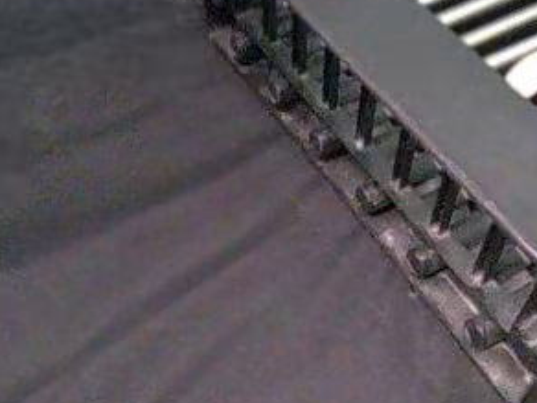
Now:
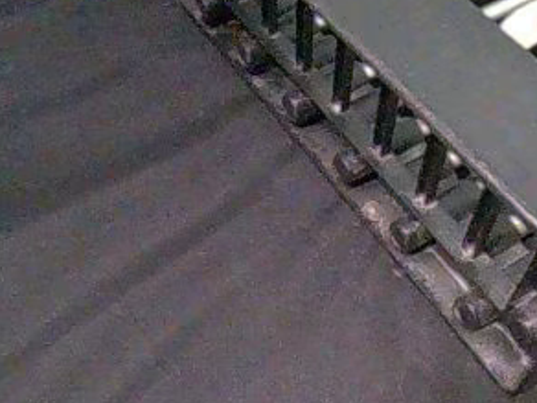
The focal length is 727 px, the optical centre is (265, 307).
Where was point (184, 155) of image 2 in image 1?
[218, 183]
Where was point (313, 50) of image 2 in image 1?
[339, 89]
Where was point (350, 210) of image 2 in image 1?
[370, 237]
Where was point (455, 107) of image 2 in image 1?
[461, 149]
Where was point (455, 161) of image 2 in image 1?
[465, 196]
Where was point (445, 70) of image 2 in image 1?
[460, 119]
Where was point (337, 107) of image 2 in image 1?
[360, 143]
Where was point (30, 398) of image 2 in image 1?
[77, 402]
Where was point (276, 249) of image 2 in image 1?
[302, 271]
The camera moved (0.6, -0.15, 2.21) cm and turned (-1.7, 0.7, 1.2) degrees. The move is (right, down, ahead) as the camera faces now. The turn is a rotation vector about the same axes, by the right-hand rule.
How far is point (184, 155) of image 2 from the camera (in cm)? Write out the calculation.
Match in image 1: (218, 183)
Lens distortion: small
Without the rotation = (218, 183) rotated by (1.7, -0.7, -1.2) degrees = (206, 162)
Shift in x = 206 - 184 = 22 px
Pixels from centre = 206 - 265 = -59 px
Depth = (focal length · move right - pixels from centre · move ahead) / shift = (727 · 0.6 - (-59) · 2.21) / 22 = (436.2 - (-130.39)) / 22 = 566.59 / 22 = 25.8 cm
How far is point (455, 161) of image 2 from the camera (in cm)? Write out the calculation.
Match in image 1: (465, 196)
Lens distortion: small
Without the rotation = (465, 196) rotated by (1.7, -0.7, -1.2) degrees = (454, 170)
Shift in y = 170 - 161 = 9 px, too small to triangulate
Depth ≈ 21.8 cm
